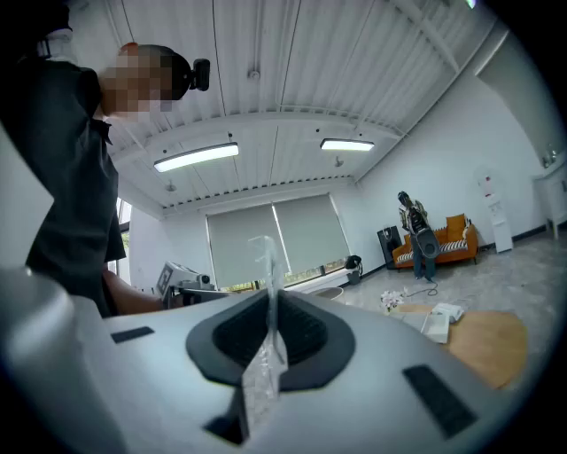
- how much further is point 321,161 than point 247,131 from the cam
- about 1.16 m
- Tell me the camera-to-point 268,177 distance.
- about 3.05 m
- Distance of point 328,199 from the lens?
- about 3.80 m
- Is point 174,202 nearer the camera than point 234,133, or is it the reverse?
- point 234,133
